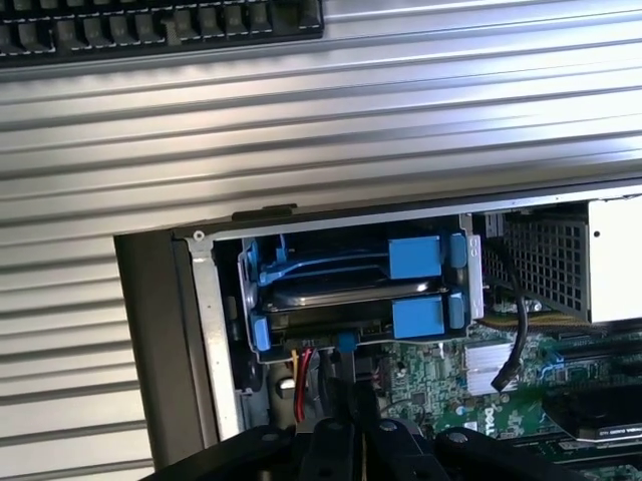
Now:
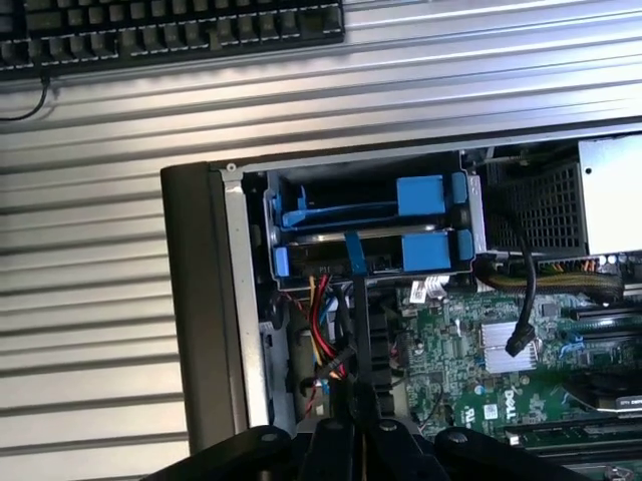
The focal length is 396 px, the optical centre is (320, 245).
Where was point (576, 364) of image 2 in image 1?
[554, 381]
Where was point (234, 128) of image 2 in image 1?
[200, 135]
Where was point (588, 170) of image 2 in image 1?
[596, 233]
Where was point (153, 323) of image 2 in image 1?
[121, 348]
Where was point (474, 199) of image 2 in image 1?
[473, 261]
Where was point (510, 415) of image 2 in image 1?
[489, 431]
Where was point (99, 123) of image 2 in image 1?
[42, 128]
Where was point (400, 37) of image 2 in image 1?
[386, 32]
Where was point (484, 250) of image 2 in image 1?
[480, 315]
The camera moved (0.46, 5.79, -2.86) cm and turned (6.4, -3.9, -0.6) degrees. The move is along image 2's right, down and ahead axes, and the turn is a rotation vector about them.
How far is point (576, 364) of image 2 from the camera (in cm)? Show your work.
Match in image 1: (554, 381)
Lens distortion: small
Corrected for the turn = (554, 381) rotated by (-6.4, 3.9, 0.6) degrees = (603, 443)
Parallax in y = 443 - 364 = 79 px
Pixels from centre = 443 - 245 = 198 px
Depth = (focal length × move down - pixels from centre × move ahead) / parallax = (396 × 5.79 - 198 × (-2.86)) / 79 = (2292.84 - (-566.28)) / 79 = 2859.12 / 79 = 36.2 cm
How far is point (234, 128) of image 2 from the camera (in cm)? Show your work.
Match in image 1: (200, 135)
Lens distortion: small
Corrected for the turn = (200, 135) rotated by (-6.4, 3.9, 0.6) degrees = (232, 182)
Parallax in y = 182 - 128 = 54 px
Pixels from centre = 182 - 245 = -63 px
Depth = (focal length × move down - pixels from centre × move ahead) / parallax = (396 × 5.79 - (-63) × (-2.86)) / 54 = (2292.84 - 180.18) / 54 = 2112.66 / 54 = 39.1 cm
